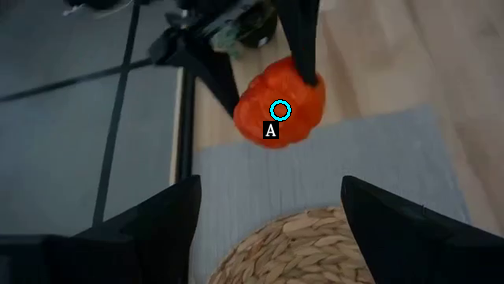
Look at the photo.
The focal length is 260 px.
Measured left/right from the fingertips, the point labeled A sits 0.8 centimetres right.
